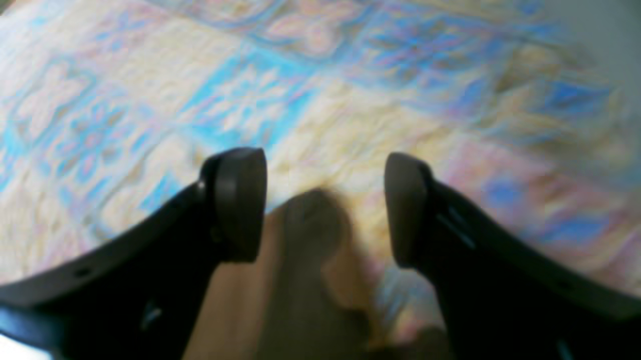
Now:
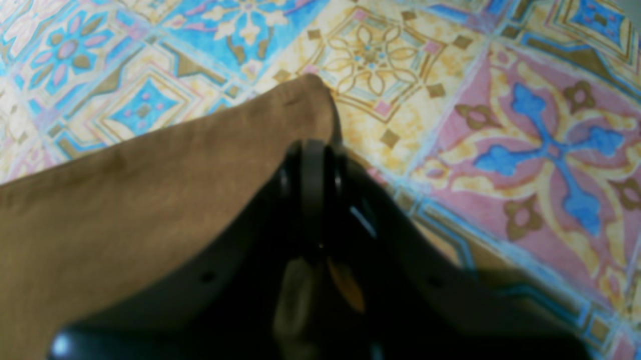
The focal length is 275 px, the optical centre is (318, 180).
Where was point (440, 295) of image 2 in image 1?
on the gripper
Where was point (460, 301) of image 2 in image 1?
on the gripper
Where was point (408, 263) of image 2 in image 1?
on the gripper
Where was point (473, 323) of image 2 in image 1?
on the gripper
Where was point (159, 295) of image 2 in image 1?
on the gripper
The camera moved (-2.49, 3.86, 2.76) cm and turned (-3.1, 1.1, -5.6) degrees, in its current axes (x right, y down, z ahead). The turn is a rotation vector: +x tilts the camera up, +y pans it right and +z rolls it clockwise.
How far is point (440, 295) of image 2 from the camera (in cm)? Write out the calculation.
Same point in image 1: it moves with the camera, so can't triangulate
Depth by eye ≈ 5.3 cm
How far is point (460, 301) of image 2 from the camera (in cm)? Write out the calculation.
Same point in image 1: it moves with the camera, so can't triangulate
Depth by eye ≈ 5.2 cm
